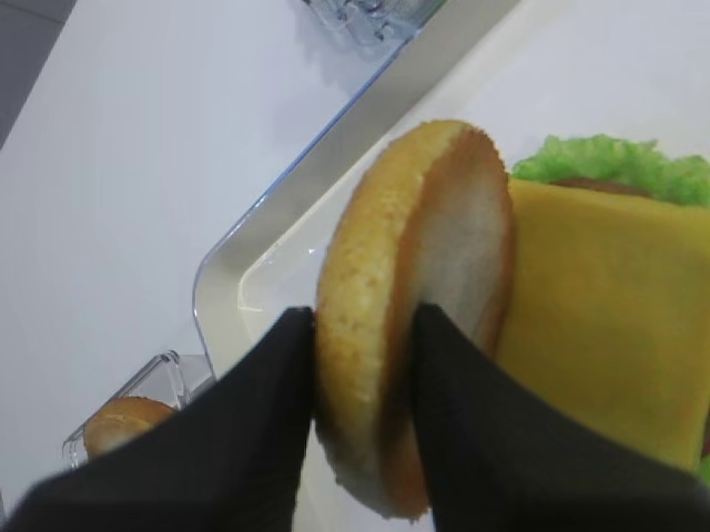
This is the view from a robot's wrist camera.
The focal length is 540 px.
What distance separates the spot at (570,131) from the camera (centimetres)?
It's 20.7 centimetres away.

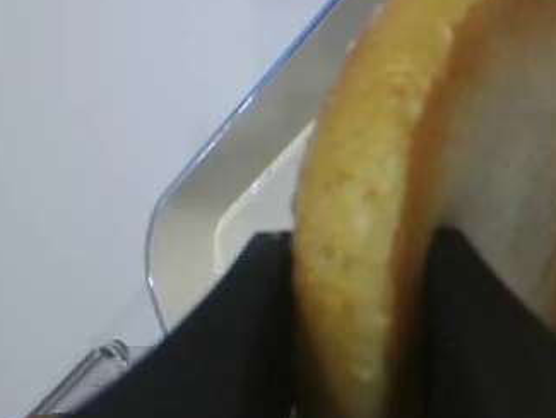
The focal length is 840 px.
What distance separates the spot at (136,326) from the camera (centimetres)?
It's 37.8 centimetres away.

